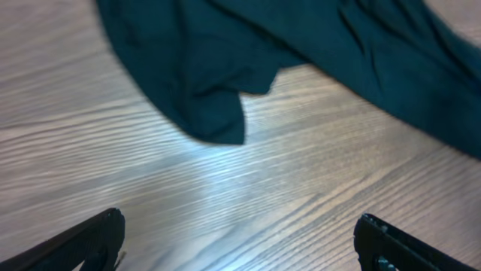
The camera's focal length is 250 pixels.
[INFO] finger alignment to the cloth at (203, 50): left 1.6 in; up 1.6 in
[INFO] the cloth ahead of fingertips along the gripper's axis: 8.0 in
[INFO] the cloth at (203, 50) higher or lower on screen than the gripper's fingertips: higher
